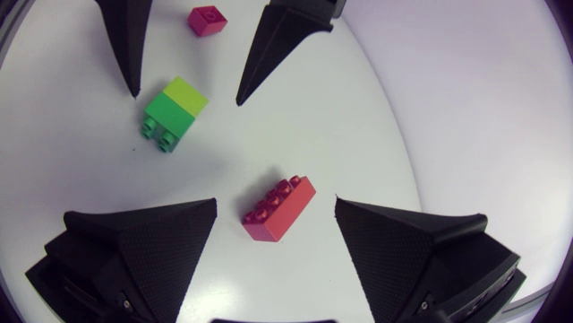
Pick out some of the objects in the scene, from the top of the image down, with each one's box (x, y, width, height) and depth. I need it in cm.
- red toy brick: [187, 5, 40, 32], 16.9 cm
- green toy brick: [163, 76, 45, 42], 12.4 cm
- green toy brick: [141, 92, 54, 61], 11.3 cm
- red toy brick: [243, 176, 73, 65], 14.5 cm

